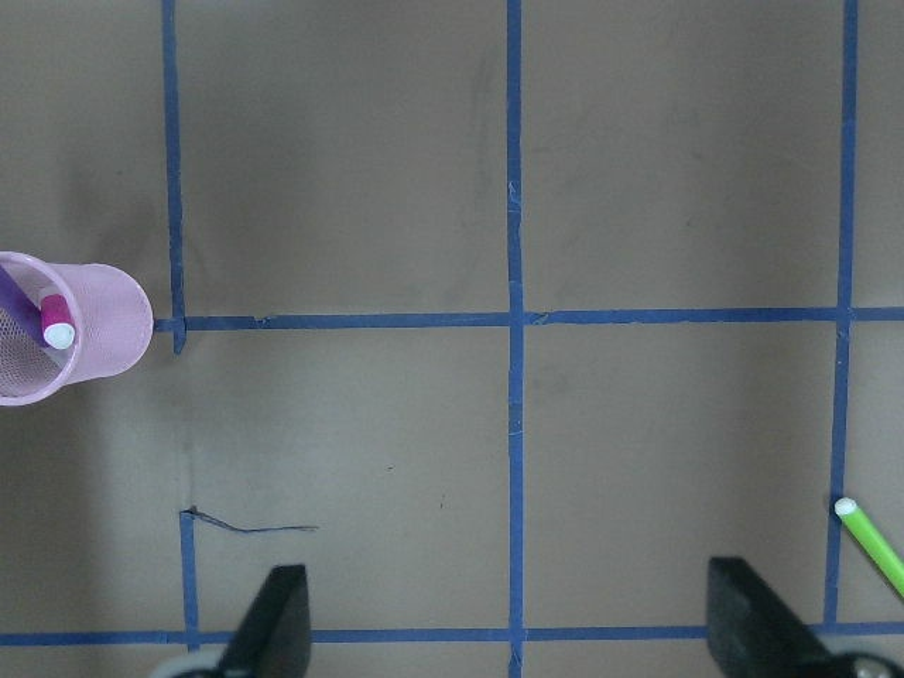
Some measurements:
Figure out whether the cup near [85, 334] lies left or right of the hand. -> left
How far past the fingertips, in the pointing direction, is the cup near [85, 334]? Answer in centimeters. Digits only. -> 20.8
Up or down from the gripper's aim in the wrist cam: how far to the cup near [85, 334]? Answer in centimeters. Digits only. Positive means up. -> +4.0
